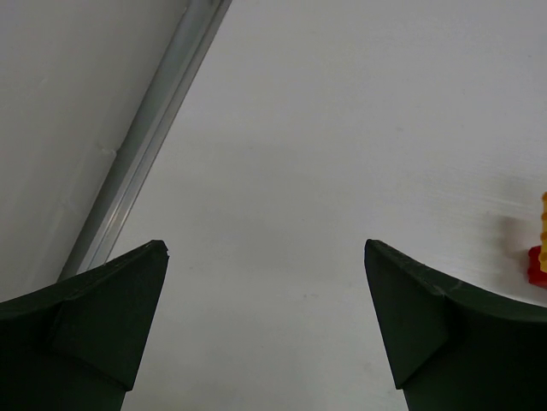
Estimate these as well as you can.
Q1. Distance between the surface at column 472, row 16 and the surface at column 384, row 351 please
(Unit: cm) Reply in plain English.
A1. In the real scene, the surface at column 472, row 16 and the surface at column 384, row 351 are separated by 39cm, point to point.

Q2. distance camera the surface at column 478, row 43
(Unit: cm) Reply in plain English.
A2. The z-distance from the camera to the surface at column 478, row 43 is 37cm.

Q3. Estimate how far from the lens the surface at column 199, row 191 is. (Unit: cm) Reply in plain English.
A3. Measured from the camera, the surface at column 199, row 191 is 35cm away.

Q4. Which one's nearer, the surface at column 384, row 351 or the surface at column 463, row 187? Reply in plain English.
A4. Of the surface at column 384, row 351 and the surface at column 463, row 187, the lower depth value goes to the surface at column 384, row 351.

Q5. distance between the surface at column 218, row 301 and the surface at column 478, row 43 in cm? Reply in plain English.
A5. The segment joining the surface at column 218, row 301 and the surface at column 478, row 43 has a length of 39cm.

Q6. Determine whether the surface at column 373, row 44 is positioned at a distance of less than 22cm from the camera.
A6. No

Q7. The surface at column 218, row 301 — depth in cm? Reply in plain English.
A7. Judging by eye, the surface at column 218, row 301 is 30cm from the camera.

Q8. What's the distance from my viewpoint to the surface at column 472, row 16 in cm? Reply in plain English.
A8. The scene depth at the surface at column 472, row 16 is 39cm.

